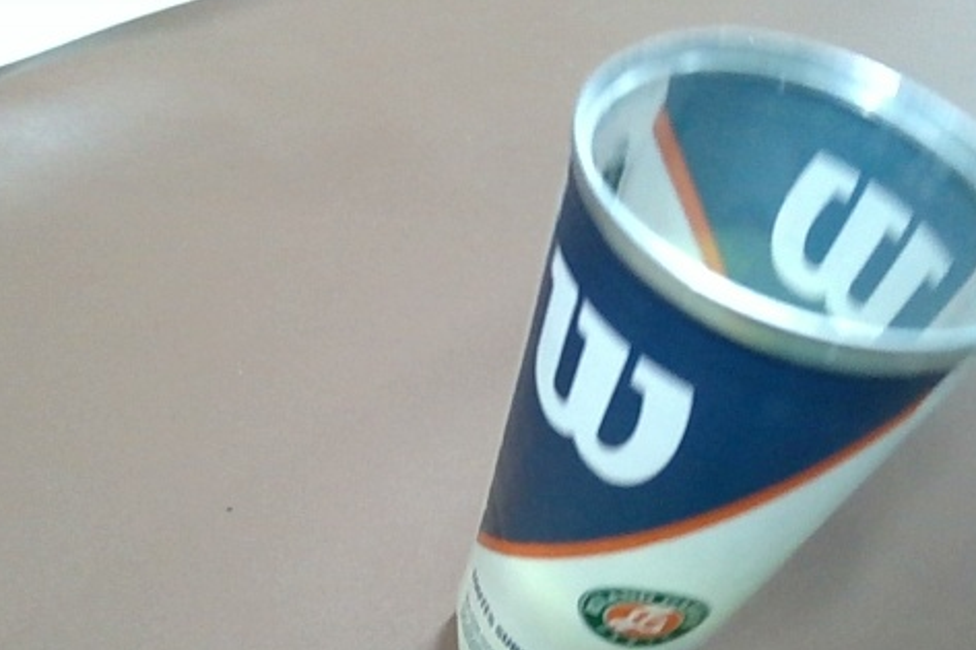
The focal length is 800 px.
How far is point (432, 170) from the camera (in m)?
0.44
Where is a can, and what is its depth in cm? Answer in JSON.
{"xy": [735, 376], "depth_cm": 11.4}
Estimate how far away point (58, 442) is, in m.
0.31
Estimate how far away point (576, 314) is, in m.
0.13
